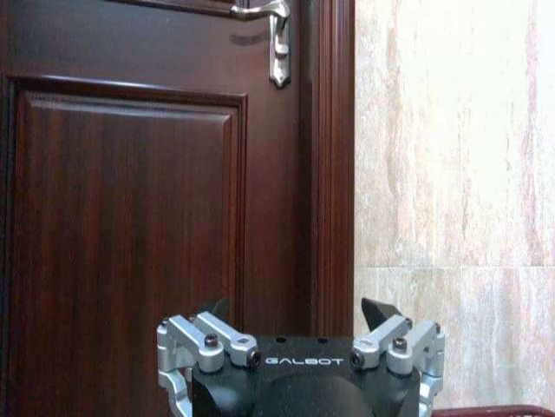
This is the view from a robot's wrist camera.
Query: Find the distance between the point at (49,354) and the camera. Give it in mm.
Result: 517 millimeters
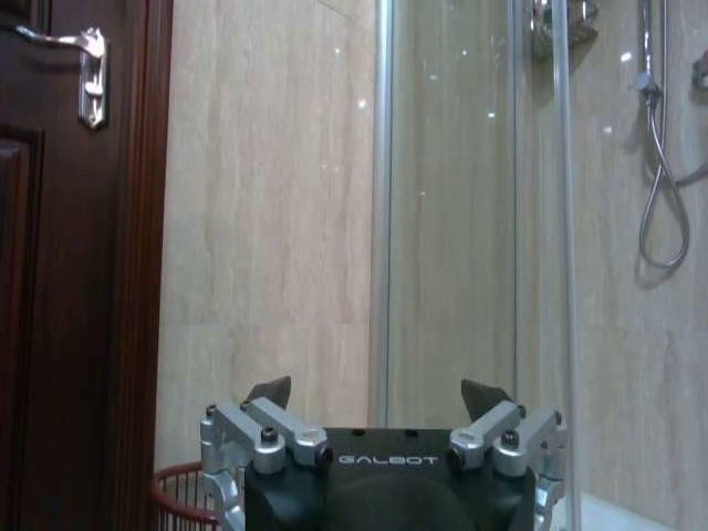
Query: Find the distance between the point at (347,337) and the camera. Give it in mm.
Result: 916 millimeters
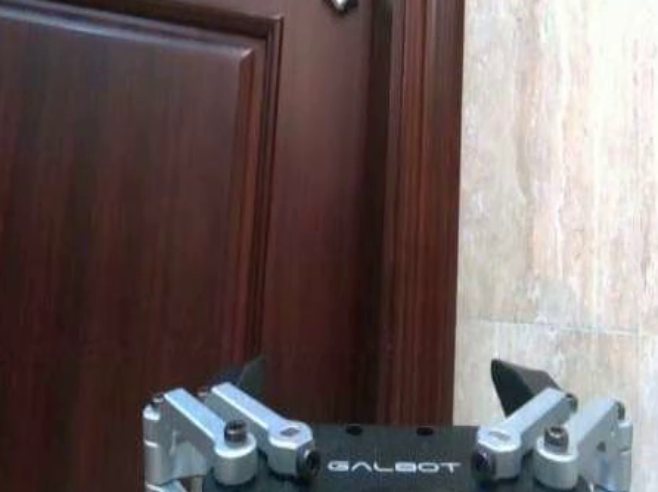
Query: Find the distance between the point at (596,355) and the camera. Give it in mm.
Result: 523 millimeters
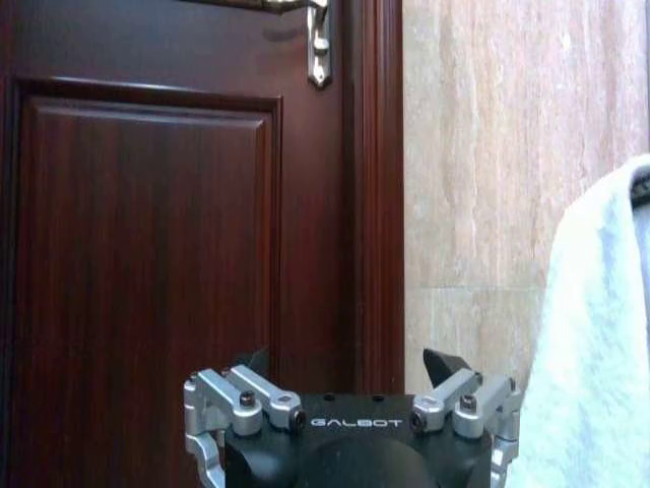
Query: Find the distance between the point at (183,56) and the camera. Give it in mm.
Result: 584 millimeters
